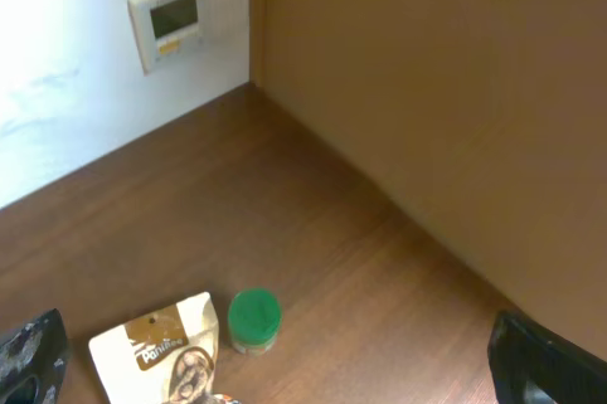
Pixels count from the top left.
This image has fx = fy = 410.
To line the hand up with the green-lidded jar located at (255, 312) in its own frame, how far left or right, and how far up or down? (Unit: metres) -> left 0.035 meters and down 0.290 meters
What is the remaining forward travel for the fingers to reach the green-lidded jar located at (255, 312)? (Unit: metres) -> about 0.324 meters
